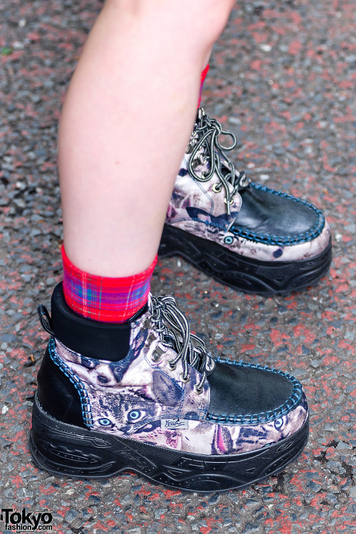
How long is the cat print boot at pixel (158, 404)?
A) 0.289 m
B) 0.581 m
A

